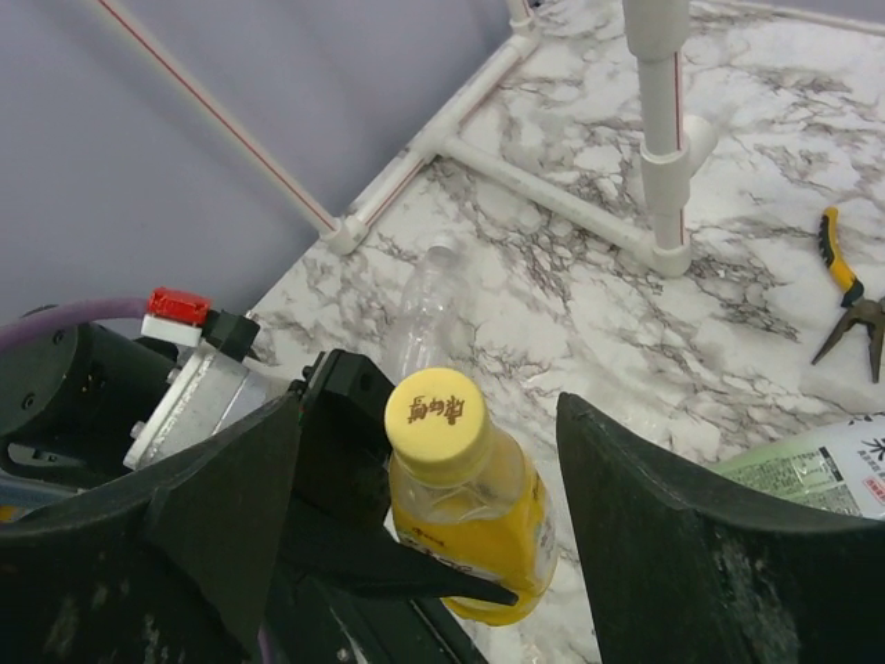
Give the 3D coordinates of the yellow plastic bottle relative to the camera origin, in inches, with the axis convention x right, y up, z backward.

[0.3, -2.1, -7.1]

